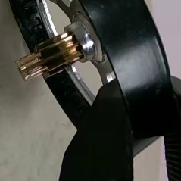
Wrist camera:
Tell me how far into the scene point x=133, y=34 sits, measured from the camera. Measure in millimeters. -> That's 75 millimeters.
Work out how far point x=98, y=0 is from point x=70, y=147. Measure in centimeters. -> It's about 3.7 centimeters.
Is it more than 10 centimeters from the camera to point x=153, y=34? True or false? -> false
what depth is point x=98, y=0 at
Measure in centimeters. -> It's about 7.5 centimeters away.
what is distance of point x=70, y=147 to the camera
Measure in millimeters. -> That's 69 millimeters.
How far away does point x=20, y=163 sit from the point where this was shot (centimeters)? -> That's 14.5 centimeters.
